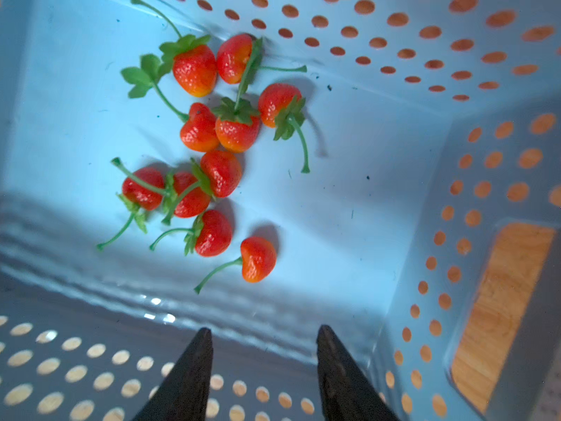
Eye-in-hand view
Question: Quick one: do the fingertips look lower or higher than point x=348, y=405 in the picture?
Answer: higher

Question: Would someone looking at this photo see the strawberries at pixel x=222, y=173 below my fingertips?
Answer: no

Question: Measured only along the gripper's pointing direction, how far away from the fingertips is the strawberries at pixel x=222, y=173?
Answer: about 71 millimetres

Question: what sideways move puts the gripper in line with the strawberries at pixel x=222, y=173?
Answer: left by 27 millimetres

